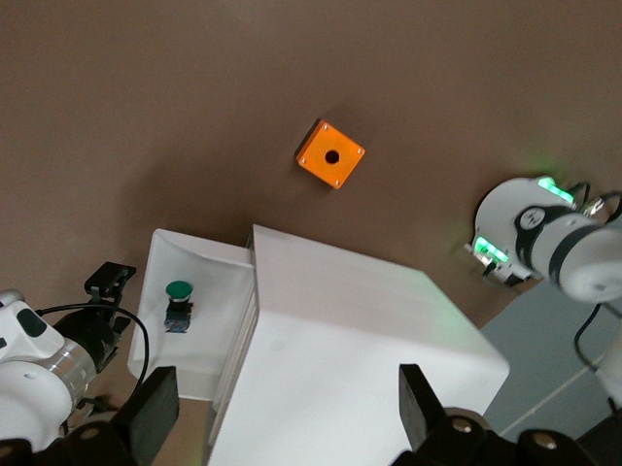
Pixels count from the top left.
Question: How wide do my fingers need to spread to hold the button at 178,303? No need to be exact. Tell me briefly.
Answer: Close to 4 centimetres.

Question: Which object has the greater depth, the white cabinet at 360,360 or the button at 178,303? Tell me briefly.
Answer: The button is further away.

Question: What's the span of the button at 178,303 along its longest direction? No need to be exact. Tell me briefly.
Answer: It's about 9 centimetres long.

